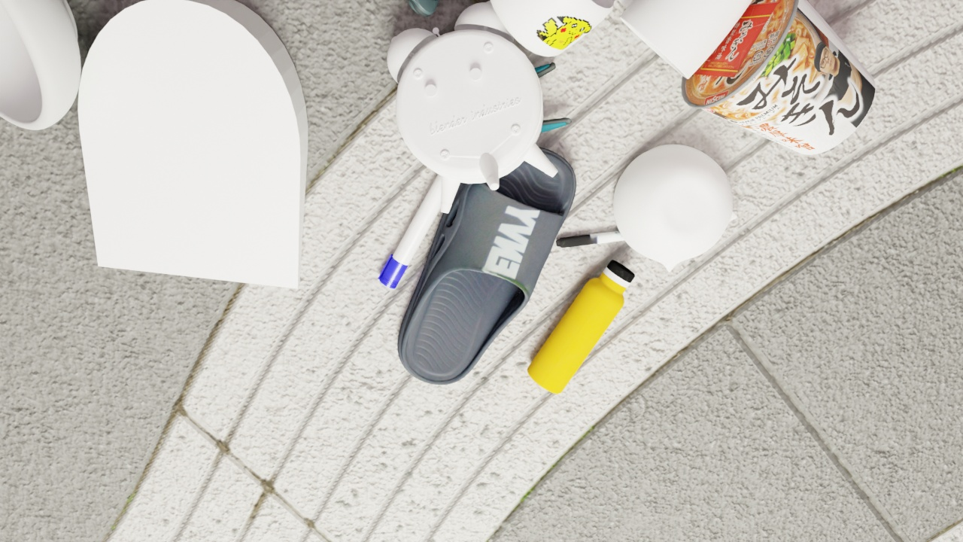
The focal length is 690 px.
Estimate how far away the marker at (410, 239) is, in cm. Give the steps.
Opposite edges: (441, 180), (381, 283)
Real size across the line of sight ~ 11.6 cm
Size in pixels = sqrt((441 - 381)**2 + (283 - 180)**2) = 119 px
Depth = focal length * real size / size in pixels = 690 * 11.6 / 119 = 67.3 cm
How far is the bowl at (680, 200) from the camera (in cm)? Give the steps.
Opposite edges: (670, 144), (670, 270)
Real size across the line of sight ~ 11.9 cm
Size in pixels = 270 - 144 = 126 px
Depth = focal length * real size / size in pixels = 690 * 11.9 / 126 = 65.2 cm
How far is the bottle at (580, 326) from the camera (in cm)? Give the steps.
Opposite edges: (624, 266), (540, 386)
Real size across the line of sight ~ 14.8 cm
Size in pixels = sqrt((624 - 540)**2 + (386 - 266)**2) = 146 px
Depth = focal length * real size / size in pixels = 690 * 14.8 / 146 = 69.9 cm
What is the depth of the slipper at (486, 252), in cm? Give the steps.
Opposite edges: (543, 149), (435, 384)
Real size across the line of sight ~ 24.6 cm
Size in pixels = sqrt((543 - 435)**2 + (384 - 149)**2) = 259 px
Depth = focal length * real size / size in pixels = 690 * 24.6 / 259 = 65.5 cm
